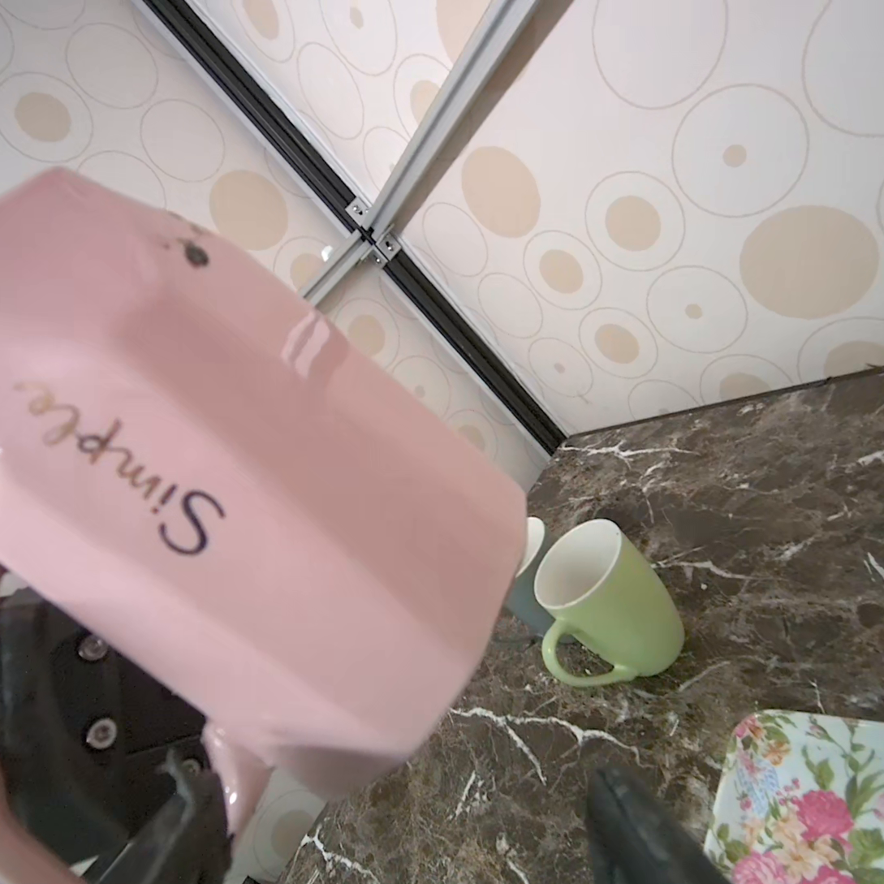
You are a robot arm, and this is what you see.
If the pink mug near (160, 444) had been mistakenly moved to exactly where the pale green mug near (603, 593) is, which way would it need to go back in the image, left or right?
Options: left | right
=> left
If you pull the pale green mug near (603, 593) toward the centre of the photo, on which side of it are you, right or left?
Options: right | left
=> left
